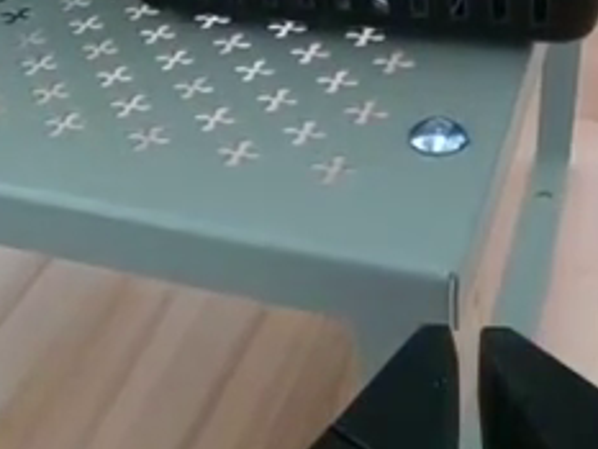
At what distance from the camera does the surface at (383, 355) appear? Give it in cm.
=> 12.2 cm.
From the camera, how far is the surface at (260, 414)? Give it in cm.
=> 27.9 cm.
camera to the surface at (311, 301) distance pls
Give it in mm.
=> 122 mm.
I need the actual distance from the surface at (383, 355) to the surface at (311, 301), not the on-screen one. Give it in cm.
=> 1.3 cm.
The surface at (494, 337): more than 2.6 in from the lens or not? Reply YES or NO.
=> YES.
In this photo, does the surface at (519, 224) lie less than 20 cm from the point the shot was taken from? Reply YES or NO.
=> NO.
